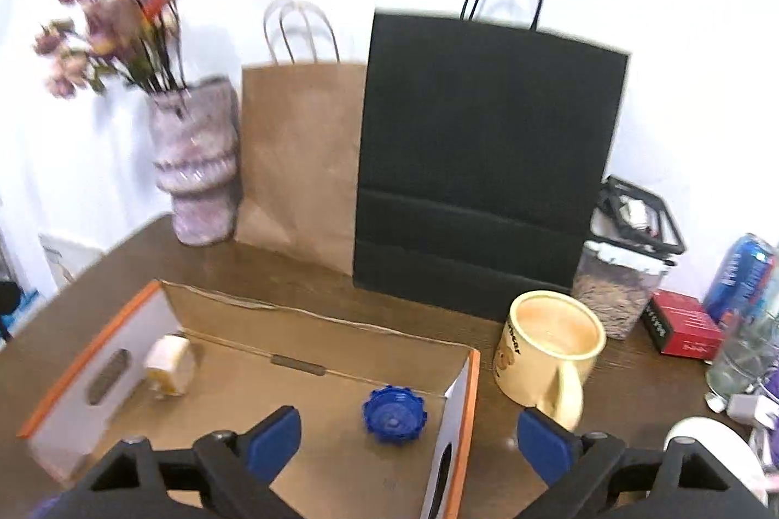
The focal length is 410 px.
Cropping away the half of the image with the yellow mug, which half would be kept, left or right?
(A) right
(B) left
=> (B)
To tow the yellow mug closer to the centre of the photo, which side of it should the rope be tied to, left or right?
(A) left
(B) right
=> (A)
